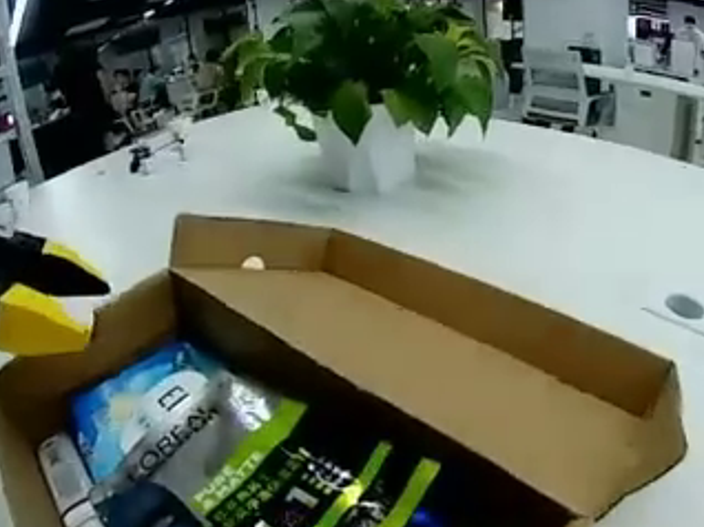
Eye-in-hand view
How far does the camera sit from the spot at pixel (512, 107)? -> 423.8 centimetres
Where along the depth axis is the spot at pixel (268, 452), counting from the camera? -> 20.0 centimetres
At what distance from the camera does the spot at pixel (326, 149) appear? -> 67.1 centimetres
Tell me the distance from the camera to the spot at pixel (406, 508). -> 15.1 centimetres
Which has more distance from the camera: the spot at pixel (266, 142) or the spot at pixel (193, 3)? -> the spot at pixel (193, 3)
Estimate how far from the lens the spot at pixel (589, 421) is. -> 20.5 centimetres
So how far is the spot at pixel (326, 149) from the spot at pixel (589, 421)? -> 55.0 centimetres
Work out how far the spot at pixel (266, 142) is from the spot at pixel (268, 452). -> 97.2 centimetres
